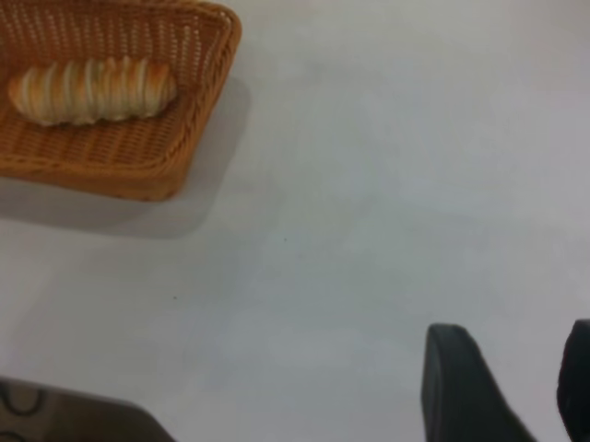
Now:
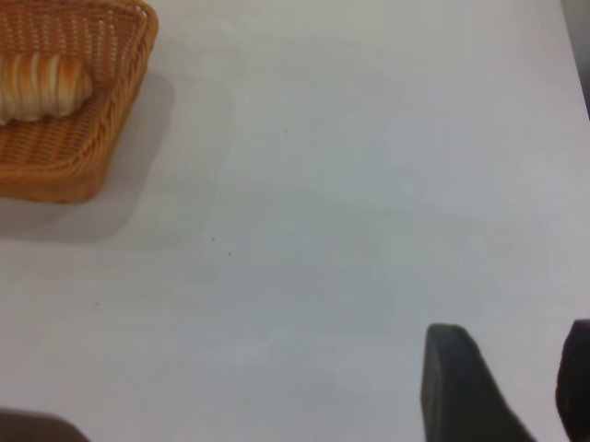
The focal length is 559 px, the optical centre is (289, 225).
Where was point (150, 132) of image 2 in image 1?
[228, 134]
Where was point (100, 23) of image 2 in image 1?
[186, 28]
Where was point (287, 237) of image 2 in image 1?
[359, 242]
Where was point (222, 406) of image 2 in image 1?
[292, 406]
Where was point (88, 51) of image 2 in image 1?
[173, 55]
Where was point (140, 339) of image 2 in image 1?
[214, 335]
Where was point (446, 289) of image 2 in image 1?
[523, 303]
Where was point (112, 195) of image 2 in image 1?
[191, 195]
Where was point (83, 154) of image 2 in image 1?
[169, 154]
